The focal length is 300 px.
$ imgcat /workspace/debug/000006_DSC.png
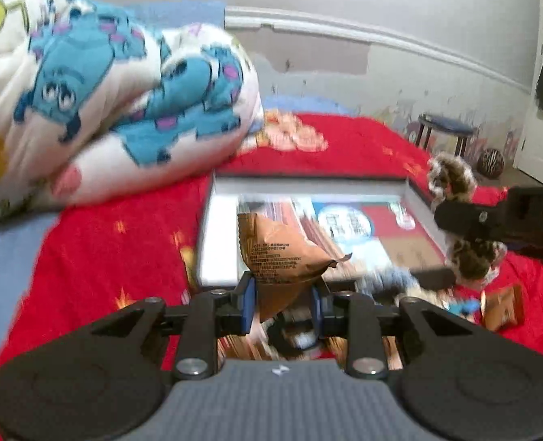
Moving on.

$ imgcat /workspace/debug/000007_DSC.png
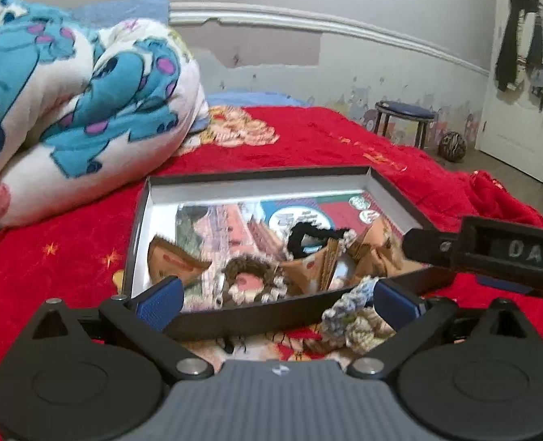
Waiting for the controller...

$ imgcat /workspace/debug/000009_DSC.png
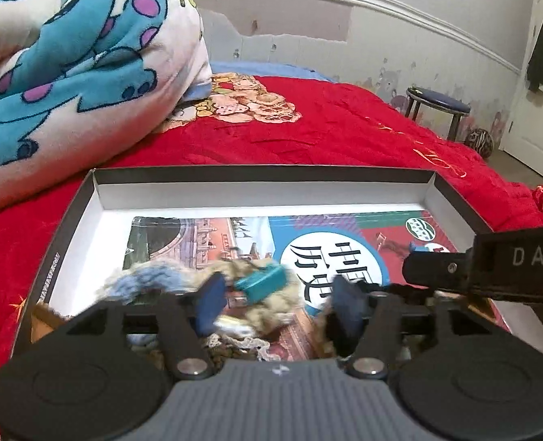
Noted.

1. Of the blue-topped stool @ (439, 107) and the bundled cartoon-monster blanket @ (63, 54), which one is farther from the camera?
the blue-topped stool
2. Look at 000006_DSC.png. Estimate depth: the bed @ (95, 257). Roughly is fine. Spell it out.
three hundred six millimetres
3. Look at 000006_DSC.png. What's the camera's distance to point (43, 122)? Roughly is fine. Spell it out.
three hundred nine millimetres
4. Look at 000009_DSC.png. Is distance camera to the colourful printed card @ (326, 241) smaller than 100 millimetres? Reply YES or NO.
NO
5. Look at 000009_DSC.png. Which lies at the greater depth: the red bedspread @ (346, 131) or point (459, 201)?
the red bedspread @ (346, 131)
